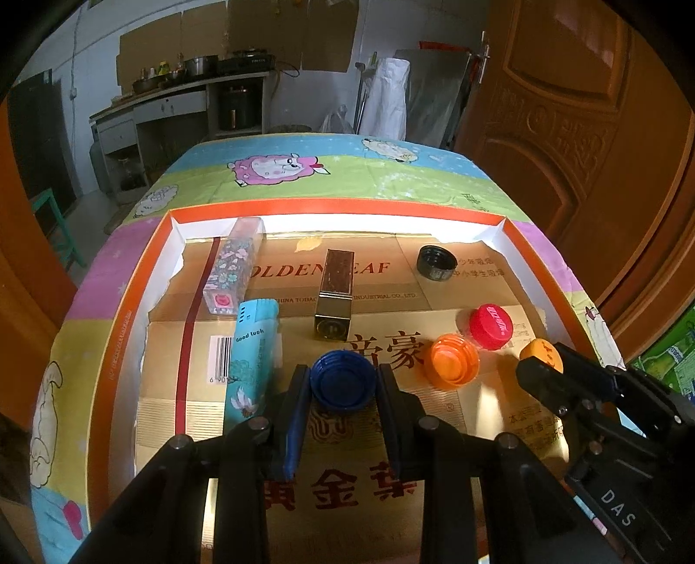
Q1. Tell me the distance from the viewpoint to the spot at (236,156). Measure in centimetres. Roughly is fine. Write numbers in words.
A1. Thirty-two centimetres.

Q2. Is the spot at (283,511) in front of the spot at (501,100), as seen from the camera? Reply YES or NO.
A2. YES.

Q3. Which one is closer up, the spot at (418,176) or the spot at (128,191)?
A3. The spot at (418,176).

